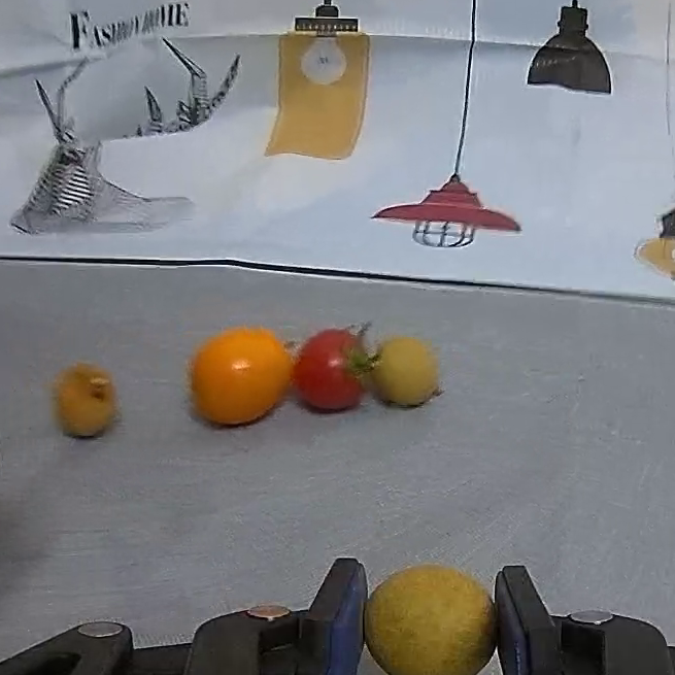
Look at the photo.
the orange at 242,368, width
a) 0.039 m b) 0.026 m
a)

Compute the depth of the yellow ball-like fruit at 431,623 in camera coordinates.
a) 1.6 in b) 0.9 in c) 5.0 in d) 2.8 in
c)

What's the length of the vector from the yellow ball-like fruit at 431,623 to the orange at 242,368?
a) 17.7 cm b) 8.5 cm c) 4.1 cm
a)

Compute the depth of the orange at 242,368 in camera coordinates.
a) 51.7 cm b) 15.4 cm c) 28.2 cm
c)

